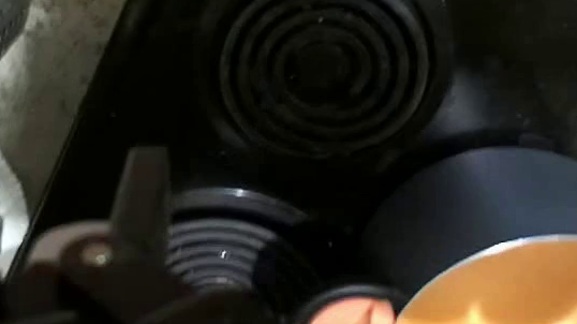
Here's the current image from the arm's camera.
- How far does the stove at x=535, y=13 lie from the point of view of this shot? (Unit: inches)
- 22.3 inches
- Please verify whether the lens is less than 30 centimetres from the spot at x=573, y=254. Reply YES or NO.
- NO
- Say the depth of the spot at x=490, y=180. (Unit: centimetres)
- 58.1 centimetres
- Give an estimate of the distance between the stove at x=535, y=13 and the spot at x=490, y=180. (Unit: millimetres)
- 123 millimetres
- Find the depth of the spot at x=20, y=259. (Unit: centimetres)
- 65.8 centimetres
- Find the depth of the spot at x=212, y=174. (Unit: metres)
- 0.619 metres
